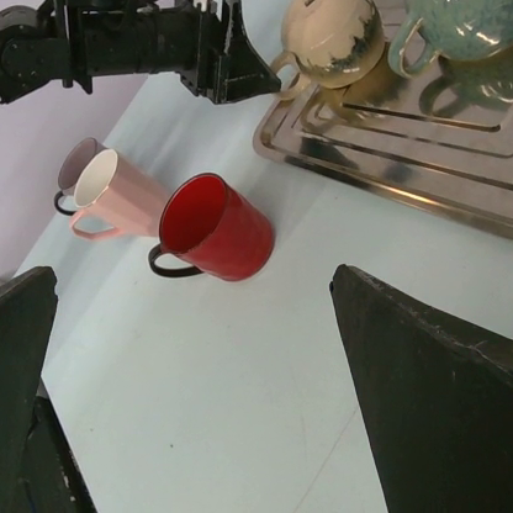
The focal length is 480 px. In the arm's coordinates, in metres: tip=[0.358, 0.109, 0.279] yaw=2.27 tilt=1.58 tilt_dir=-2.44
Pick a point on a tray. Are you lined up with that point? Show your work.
Tray: at (476, 143)
Where the gripper would land, going straight down: (461, 447)
Gap right in the picture ≈ 0.088 m
Gap up in the picture ≈ 0.216 m
Picture right, in the arm's axes = (cos(yaw), sin(yaw)) = (cos(2.27), sin(2.27)) = (-0.644, 0.765)
Picture up, in the arm's axes = (-sin(yaw), cos(yaw)) = (-0.765, -0.644)
Move = gap right * picture right + gap up * picture up = 0.088 * (-0.644, 0.765) + 0.216 * (-0.765, -0.644) = (-0.222, -0.072) m
New position = tip + move = (0.358, 0.109) + (-0.222, -0.072) = (0.136, 0.037) m
Length of the move = sqrt((-0.222)^2 + (-0.072)^2) = 0.233 m
Lined up (within 0.02 m)? 0.233 >= 0.02, so no
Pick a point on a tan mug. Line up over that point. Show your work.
Tan mug: at (331, 32)
Where the gripper would land, going straight down: (461, 447)
Gap right in the picture ≈ 0.021 m (measured in the arm's xy plane; from this camera angle, the point appears left of the landing spot)
Gap up in the picture ≈ 0.374 m
Picture right, in the arm's axes = (cos(yaw), sin(yaw)) = (cos(2.27), sin(2.27)) = (-0.644, 0.765)
Picture up, in the arm's axes = (-sin(yaw), cos(yaw)) = (-0.765, -0.644)
Move = gap right * picture right + gap up * picture up = 0.021 * (-0.644, 0.765) + 0.374 * (-0.765, -0.644) = (-0.300, -0.225) m
New position = tip + move = (0.358, 0.109) + (-0.300, -0.225) = (0.058, -0.116) m
Length of the move = sqrt((-0.300)^2 + (-0.225)^2) = 0.375 m
Lined up already (within 0.02 m)? 0.375 >= 0.02, so no
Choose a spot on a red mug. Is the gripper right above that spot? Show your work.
Red mug: at (237, 229)
Where the gripper would land, going straight down: (461, 447)
Gap right in the picture ≈ -0.118 m
Gap up in the picture ≈ 0.198 m
Picture right, in the arm's axes = (cos(yaw), sin(yaw)) = (cos(2.27), sin(2.27)) = (-0.644, 0.765)
Picture up, in the arm's axes = (-sin(yaw), cos(yaw)) = (-0.765, -0.644)
Move = gap right * picture right + gap up * picture up = -0.118 * (-0.644, 0.765) + 0.198 * (-0.765, -0.644) = (-0.075, -0.218) m
New position = tip + move = (0.358, 0.109) + (-0.075, -0.218) = (0.283, -0.109) m
Length of the move = sqrt((-0.075)^2 + (-0.218)^2) = 0.231 m
Lined up (within 0.02 m)? 0.231 >= 0.02, so no
